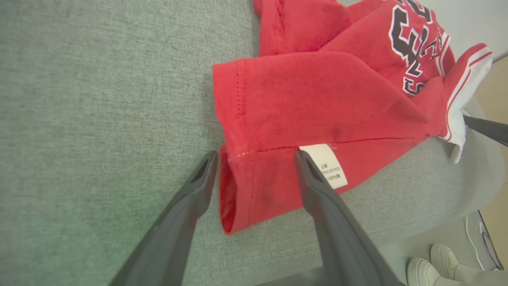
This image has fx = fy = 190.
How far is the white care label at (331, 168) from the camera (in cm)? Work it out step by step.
Actual size ≈ 3.6 cm
Opposite edges: (312, 145), (345, 185)
Apparent size = √((345 - 312)² + (185 - 145)²) = 52 px
Depth = focal length × actual size / apparent size = 190 × 3.6 / 52 = 13.2 cm
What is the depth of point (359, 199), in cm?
16.3
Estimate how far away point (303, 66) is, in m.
0.119
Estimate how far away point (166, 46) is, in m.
0.110
